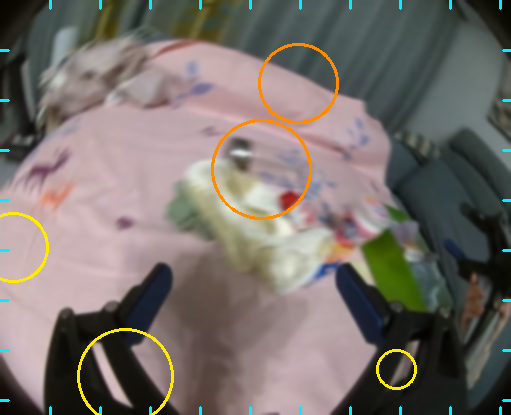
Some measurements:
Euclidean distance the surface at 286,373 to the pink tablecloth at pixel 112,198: 28.6cm.
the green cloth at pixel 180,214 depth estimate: 19.7cm.
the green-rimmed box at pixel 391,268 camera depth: 25.4cm.
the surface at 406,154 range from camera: 78.7cm.
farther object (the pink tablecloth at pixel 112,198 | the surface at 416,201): The surface at 416,201.
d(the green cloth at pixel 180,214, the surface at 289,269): 13.4cm.
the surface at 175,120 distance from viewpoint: 38.5cm.
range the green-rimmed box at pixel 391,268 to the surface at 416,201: 67.6cm.
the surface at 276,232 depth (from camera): 25.0cm.
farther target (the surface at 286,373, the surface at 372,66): The surface at 372,66.
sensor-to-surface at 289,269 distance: 21.3cm.
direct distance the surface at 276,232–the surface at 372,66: 125.5cm.
